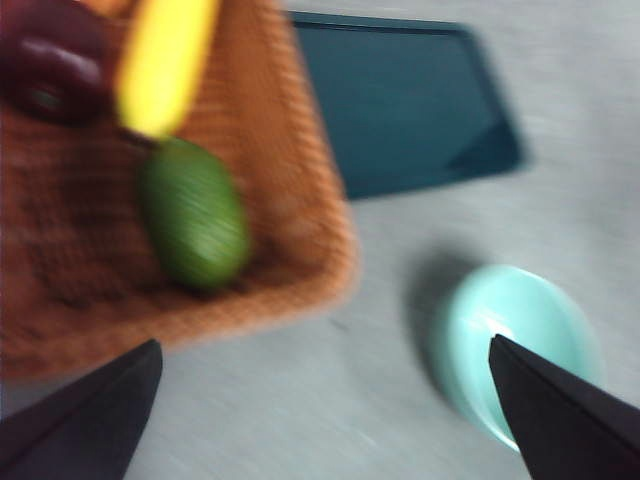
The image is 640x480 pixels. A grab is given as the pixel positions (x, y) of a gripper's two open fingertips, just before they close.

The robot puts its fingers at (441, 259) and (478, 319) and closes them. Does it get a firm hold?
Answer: Yes

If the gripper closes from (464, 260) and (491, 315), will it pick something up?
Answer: Yes

